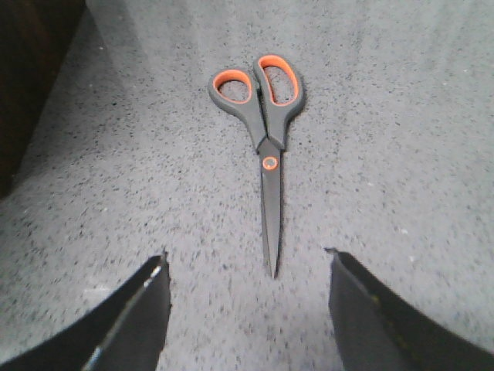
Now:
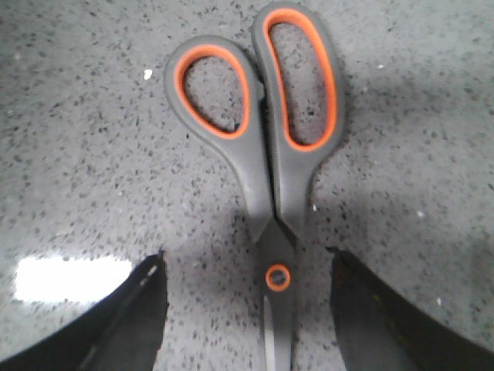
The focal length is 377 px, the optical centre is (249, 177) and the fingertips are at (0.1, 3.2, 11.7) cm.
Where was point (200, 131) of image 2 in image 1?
[225, 102]
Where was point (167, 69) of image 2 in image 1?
[209, 83]
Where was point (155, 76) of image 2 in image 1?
[203, 89]
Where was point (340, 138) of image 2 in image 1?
[301, 100]
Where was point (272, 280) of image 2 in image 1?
[266, 164]
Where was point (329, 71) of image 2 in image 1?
[294, 77]
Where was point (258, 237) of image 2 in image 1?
[257, 146]
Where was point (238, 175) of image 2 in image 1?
[246, 120]
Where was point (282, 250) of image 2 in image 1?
[271, 151]
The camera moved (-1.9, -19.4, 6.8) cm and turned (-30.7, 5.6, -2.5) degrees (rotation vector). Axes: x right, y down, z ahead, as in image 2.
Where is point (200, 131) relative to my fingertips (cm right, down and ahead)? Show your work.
In image 1: (225, 102)
Lens distortion: small
With the camera's turn undone = (225, 102) rotated by (30.7, -5.6, 2.5) degrees = (183, -168)
Shift in y = -168 - 131 = -299 px
Pixels from centre = -168 - 177 = -345 px
Depth = (focal length * move down - pixels from centre * move ahead) / shift = (377 * (-19.4) - (-345) * 6.8) / (-299) = (-7313.8 - (-2346)) / (-299) = -4967.8 / (-299) = 16.6 cm
Right of the camera = (x - centre x) * depth / focal length = (200 - 249) * 16.6 / 377 = -2.2 cm
Down from the camera = (y - centre y) * depth / focal length = (131 - 177) * 16.6 / 377 = -2.0 cm
Offset = (right, down, depth) - fingertips = (-2.2, -2.0, 16.6) - (0.1, 3.2, 11.7) = (-2.3, -5.2, 4.9) cm
Between the fingers? no
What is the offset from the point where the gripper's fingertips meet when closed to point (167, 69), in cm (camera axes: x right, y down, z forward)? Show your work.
In image 1: (209, 83)
Lens distortion: small
With the camera's turn undone = (209, 83) rotated by (30.7, -5.6, 2.5) degrees = (160, -205)
Shift in y = -205 - 69 = -274 px
Pixels from centre = -205 - 177 = -382 px
Depth = (focal length * move down - pixels from centre * move ahead) / shift = (377 * (-19.4) - (-382) * 6.8) / (-274) = (-7313.8 - (-2597.6)) / (-274) = -4716.2 / (-274) = 17.2 cm
Right of the camera = (x - centre x) * depth / focal length = (167 - 249) * 17.2 / 377 = -3.7 cm
Down from the camera = (y - centre y) * depth / focal length = (69 - 177) * 17.2 / 377 = -4.9 cm
Offset = (right, down, depth) - fingertips = (-3.7, -4.9, 17.2) - (0.1, 3.2, 11.7) = (-3.8, -8.1, 5.5) cm
Between the fingers? no
